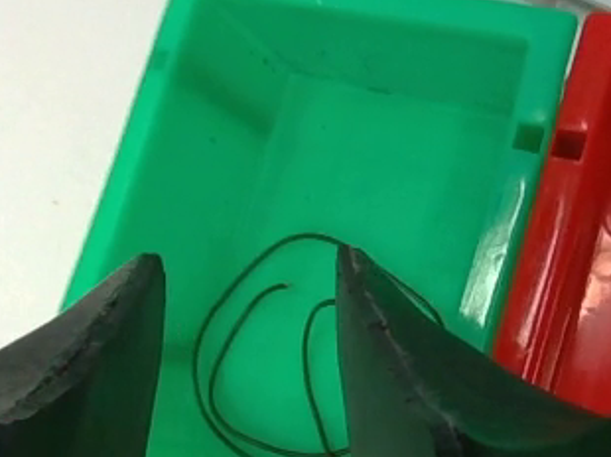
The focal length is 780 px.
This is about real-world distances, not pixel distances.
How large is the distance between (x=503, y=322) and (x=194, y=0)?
130mm

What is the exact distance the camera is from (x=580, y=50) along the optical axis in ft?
0.626

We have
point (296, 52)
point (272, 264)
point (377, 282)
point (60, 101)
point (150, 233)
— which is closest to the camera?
point (377, 282)

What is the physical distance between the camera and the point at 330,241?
0.285m

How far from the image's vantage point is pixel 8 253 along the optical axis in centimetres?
34.1

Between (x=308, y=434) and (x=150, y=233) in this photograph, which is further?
(x=308, y=434)

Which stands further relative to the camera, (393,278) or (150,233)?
(393,278)

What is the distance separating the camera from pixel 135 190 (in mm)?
231

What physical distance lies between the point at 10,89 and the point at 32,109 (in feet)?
0.059

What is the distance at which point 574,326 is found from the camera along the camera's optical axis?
25.2cm

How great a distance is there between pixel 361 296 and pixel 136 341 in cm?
3.3

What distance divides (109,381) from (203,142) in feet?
0.552

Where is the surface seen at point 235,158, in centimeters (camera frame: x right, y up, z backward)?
(-2.5, 2.5, -27.6)

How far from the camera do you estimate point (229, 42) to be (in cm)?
25.3

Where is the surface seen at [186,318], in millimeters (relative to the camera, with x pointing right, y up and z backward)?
(-42, -31, -278)

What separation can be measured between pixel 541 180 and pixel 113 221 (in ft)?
0.395

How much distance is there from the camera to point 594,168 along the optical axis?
20.4 centimetres

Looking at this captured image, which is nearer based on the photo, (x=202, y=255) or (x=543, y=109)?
(x=543, y=109)

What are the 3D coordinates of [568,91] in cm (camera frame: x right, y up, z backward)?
(6.4, 3.4, -19.1)

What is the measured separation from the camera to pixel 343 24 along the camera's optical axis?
22.9cm

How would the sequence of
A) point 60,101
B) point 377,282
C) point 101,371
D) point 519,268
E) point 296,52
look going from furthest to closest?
point 60,101
point 296,52
point 519,268
point 377,282
point 101,371

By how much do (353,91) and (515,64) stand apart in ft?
0.277

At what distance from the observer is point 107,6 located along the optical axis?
34.8 centimetres
